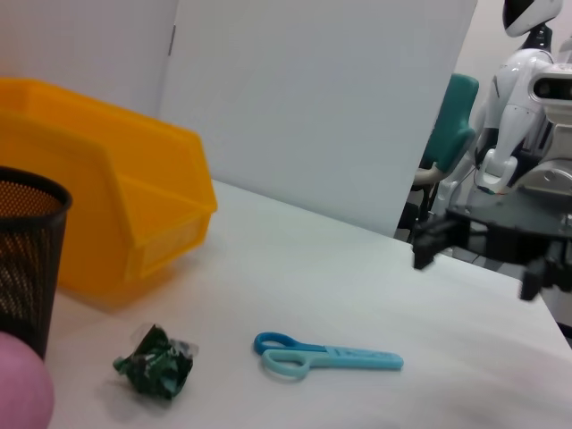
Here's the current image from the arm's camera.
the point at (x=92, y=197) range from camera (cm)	37.4
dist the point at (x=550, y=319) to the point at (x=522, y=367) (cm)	17.1
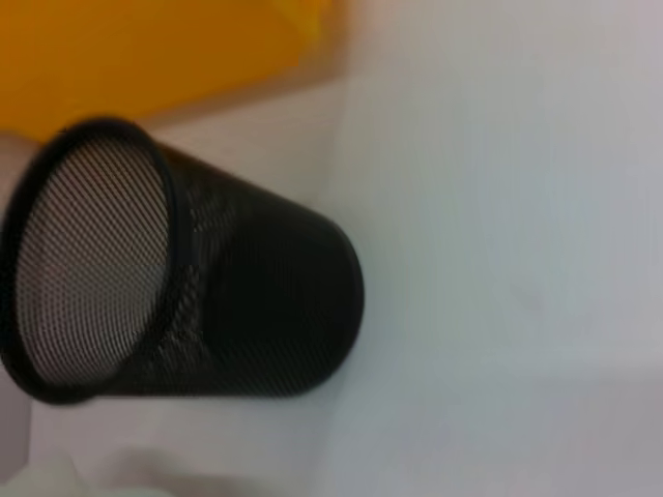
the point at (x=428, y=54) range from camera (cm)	24.7
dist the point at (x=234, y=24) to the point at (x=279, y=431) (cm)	15.7
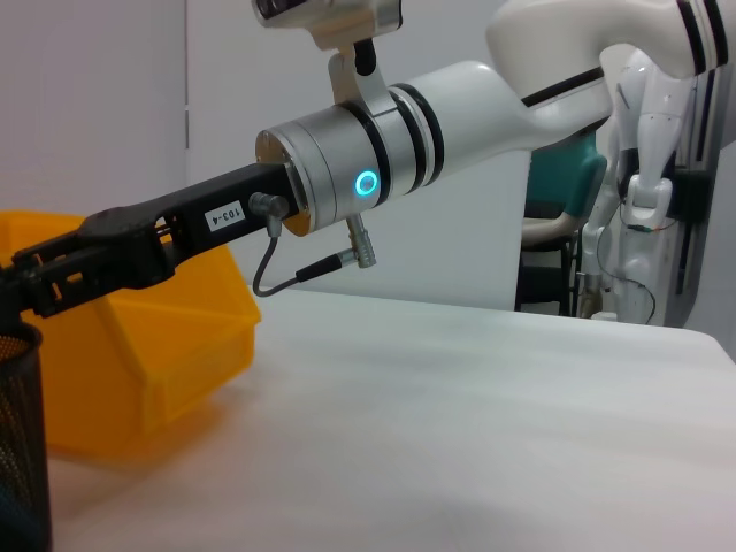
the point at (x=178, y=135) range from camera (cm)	81.1
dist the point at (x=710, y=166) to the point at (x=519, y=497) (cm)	170.8
